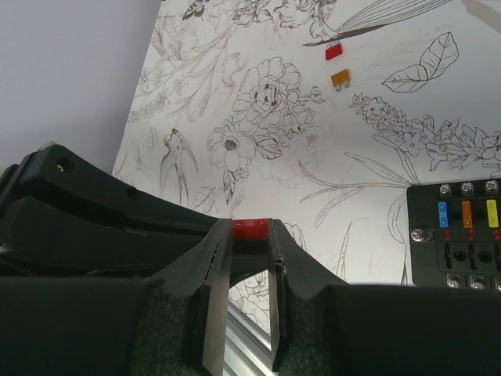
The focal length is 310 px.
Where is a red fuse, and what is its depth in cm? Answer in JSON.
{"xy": [246, 229], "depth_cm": 15.0}
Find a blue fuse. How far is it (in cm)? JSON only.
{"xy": [442, 205], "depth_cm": 23.1}
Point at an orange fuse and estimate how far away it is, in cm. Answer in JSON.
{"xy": [341, 78], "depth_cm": 32.9}
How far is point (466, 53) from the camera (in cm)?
25.7
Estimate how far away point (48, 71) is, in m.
0.562
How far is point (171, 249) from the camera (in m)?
0.144
